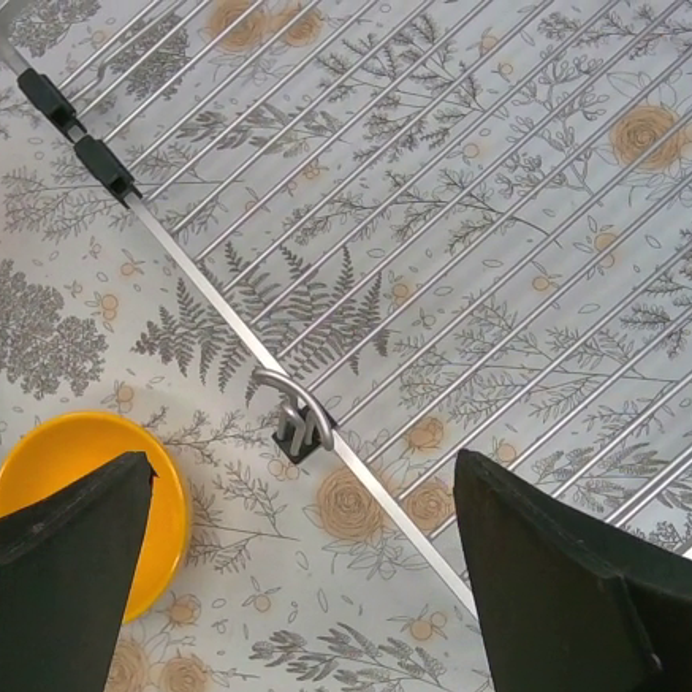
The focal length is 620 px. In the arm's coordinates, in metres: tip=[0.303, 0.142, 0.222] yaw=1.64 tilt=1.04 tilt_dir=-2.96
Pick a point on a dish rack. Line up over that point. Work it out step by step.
Dish rack: pixel (441, 285)
Where the gripper would land: (360, 477)
Offset right in the picture: about 0.041 m
Offset up in the picture: about 0.110 m
Picture right, in the arm's axes = (cos(yaw), sin(yaw)) = (cos(1.64), sin(1.64)) = (-0.069, 0.998)
Picture up, in the arm's axes = (-sin(yaw), cos(yaw)) = (-0.998, -0.069)
Move = offset right * picture right + offset up * picture up = 0.041 * (-0.069, 0.998) + 0.110 * (-0.998, -0.069) = (-0.113, 0.033) m
Goal = tip + move = (0.303, 0.142) + (-0.113, 0.033) = (0.190, 0.175) m
Length of the move = sqrt((-0.113)^2 + 0.033^2) = 0.118 m
Lined up before moving (within 0.02 m)? 0.118 >= 0.02, so no
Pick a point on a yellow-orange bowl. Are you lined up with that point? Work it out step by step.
Yellow-orange bowl: pixel (68, 447)
Where the gripper would land: (360, 477)
Offset right in the picture: about -0.161 m
Offset up in the picture: about 0.016 m
Picture right, in the arm's axes = (cos(yaw), sin(yaw)) = (cos(1.64), sin(1.64)) = (-0.069, 0.998)
Picture up, in the arm's axes = (-sin(yaw), cos(yaw)) = (-0.998, -0.069)
Move = offset right * picture right + offset up * picture up = -0.161 * (-0.069, 0.998) + 0.016 * (-0.998, -0.069) = (-0.005, -0.162) m
Goal = tip + move = (0.303, 0.142) + (-0.005, -0.162) = (0.298, -0.020) m
Length of the move = sqrt((-0.005)^2 + (-0.162)^2) = 0.162 m
Lined up (within 0.02 m)? 0.162 >= 0.02, so no
